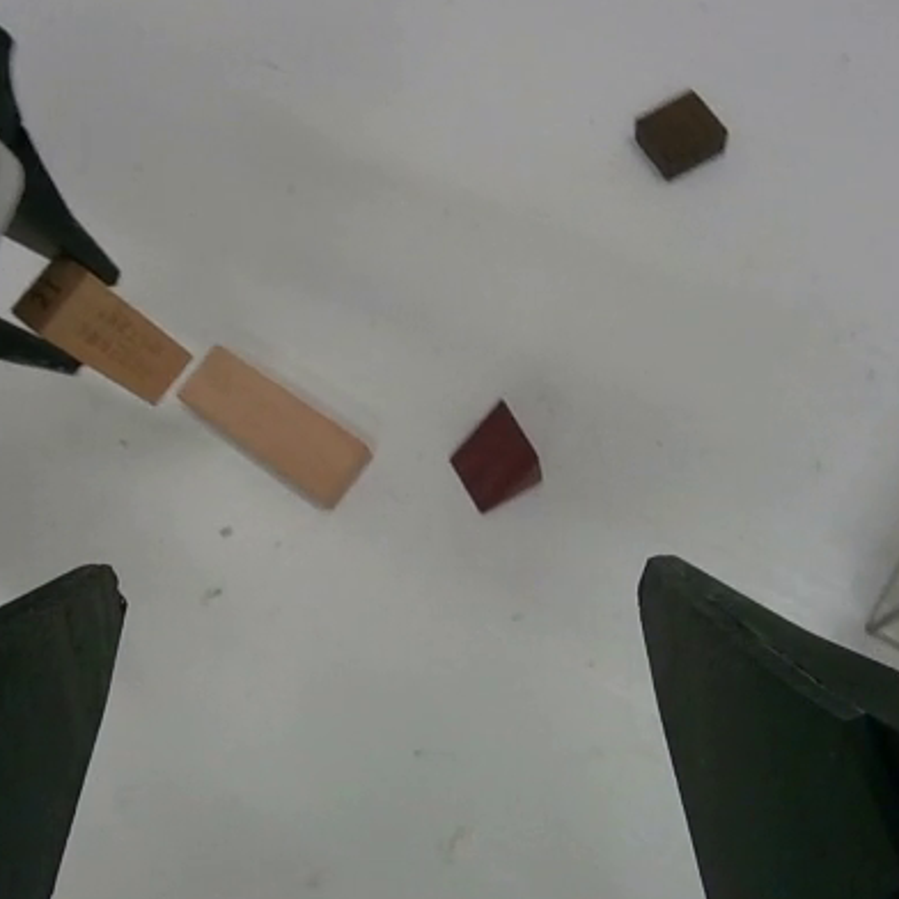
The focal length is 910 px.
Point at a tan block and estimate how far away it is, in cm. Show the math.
Location: (251, 409)
Edge pixels: (252, 457), (296, 396)
Apparent span = √((296 - 252)² + (457 - 396)²) = 75 px
Actual span ≈ 3.2 cm
Distance = focal length · actual span / apparent span = 910 · 3.2 / 75 = 38.8 cm
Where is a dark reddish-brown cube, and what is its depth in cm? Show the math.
Location: (494, 462)
Edge pixels: (476, 430), (515, 495)
Apparent span = √((515 - 476)² + (495 - 430)²) = 76 px
Actual span ≈ 3.0 cm
Distance = focal length · actual span / apparent span = 910 · 3.0 / 76 = 35.9 cm
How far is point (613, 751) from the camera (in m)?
0.329
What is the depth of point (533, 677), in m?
0.344
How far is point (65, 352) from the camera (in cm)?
28.6
